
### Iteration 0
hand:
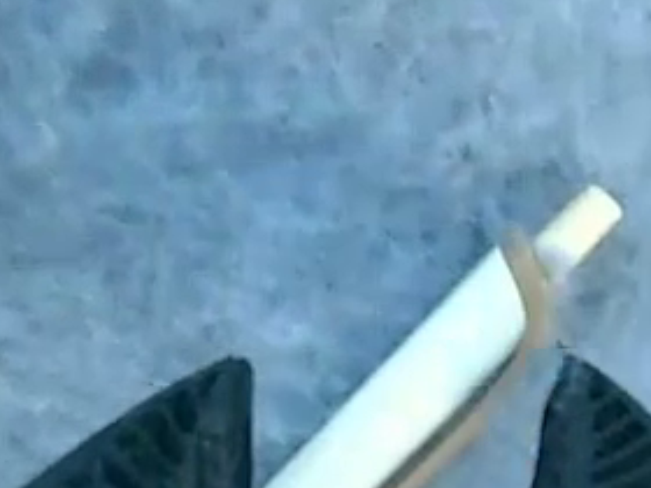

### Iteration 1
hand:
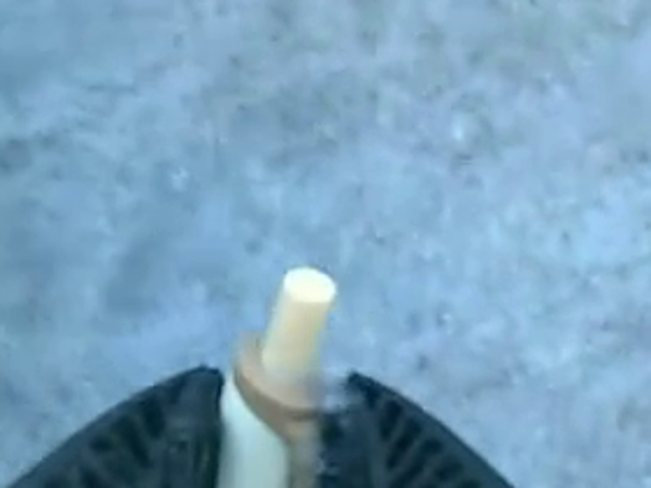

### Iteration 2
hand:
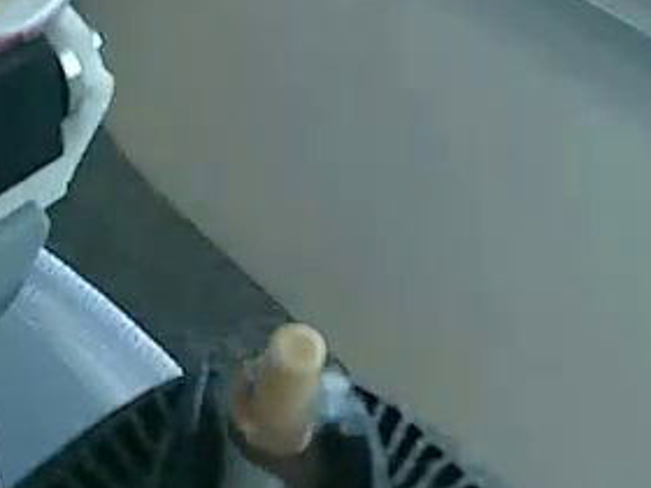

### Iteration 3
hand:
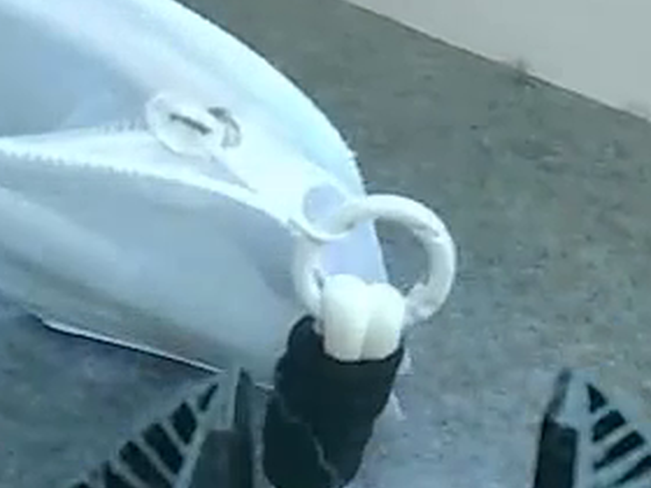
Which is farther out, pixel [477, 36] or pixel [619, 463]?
pixel [477, 36]
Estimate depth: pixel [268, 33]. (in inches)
20.2 inches
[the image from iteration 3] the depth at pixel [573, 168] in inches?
17.3 inches
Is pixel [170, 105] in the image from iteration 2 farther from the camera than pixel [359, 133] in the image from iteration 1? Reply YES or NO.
YES
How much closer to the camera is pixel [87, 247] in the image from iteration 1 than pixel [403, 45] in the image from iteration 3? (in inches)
12.8 inches
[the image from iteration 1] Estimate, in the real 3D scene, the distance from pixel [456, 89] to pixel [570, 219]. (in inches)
1.1 inches
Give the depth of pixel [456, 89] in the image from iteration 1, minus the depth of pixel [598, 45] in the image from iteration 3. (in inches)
-12.0 inches
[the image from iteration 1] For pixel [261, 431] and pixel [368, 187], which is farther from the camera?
pixel [368, 187]
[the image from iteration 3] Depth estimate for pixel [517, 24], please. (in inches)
19.7 inches
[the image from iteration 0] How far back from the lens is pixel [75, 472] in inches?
4.3 inches
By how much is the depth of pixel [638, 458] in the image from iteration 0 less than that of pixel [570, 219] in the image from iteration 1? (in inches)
2.4 inches
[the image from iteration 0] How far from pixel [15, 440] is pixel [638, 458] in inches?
3.7 inches
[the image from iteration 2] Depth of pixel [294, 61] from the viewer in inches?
23.3 inches
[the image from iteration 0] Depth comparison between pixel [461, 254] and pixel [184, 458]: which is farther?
pixel [461, 254]
